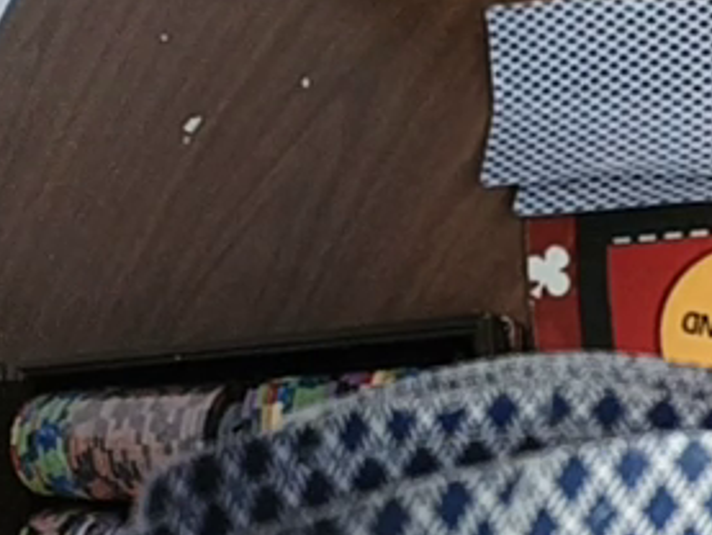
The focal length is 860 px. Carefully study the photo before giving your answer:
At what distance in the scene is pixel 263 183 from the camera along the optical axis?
31.6 centimetres

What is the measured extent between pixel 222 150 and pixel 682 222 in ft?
0.58

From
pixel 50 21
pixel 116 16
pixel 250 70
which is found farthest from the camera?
pixel 50 21

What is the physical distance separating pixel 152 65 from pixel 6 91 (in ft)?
0.36

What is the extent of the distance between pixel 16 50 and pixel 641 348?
0.34m

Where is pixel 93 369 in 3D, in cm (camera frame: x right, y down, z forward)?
(-9.7, 3.6, 30.7)

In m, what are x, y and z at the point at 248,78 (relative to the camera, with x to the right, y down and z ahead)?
(-0.043, -0.072, 0.329)

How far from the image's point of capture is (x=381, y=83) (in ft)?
0.97

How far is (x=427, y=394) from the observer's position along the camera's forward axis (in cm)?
6.2

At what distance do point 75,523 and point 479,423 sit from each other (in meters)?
0.27

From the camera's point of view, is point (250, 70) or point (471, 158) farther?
point (250, 70)

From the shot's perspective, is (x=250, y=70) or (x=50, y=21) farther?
(x=50, y=21)

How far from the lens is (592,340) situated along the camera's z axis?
9.49 inches

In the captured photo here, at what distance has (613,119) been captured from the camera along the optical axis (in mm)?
242

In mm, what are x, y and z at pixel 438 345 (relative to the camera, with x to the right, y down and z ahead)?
(22, 21, 236)

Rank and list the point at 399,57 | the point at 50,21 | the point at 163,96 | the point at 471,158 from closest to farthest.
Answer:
the point at 471,158 → the point at 399,57 → the point at 163,96 → the point at 50,21

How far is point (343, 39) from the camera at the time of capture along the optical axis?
1.010 ft

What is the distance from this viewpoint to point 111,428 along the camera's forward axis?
0.28 metres

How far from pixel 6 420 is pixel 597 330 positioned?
23.2 cm

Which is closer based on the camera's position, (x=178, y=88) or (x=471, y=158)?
(x=471, y=158)

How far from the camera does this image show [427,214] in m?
0.28

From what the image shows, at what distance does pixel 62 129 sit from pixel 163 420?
17.6 cm

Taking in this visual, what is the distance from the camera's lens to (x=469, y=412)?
0.199ft
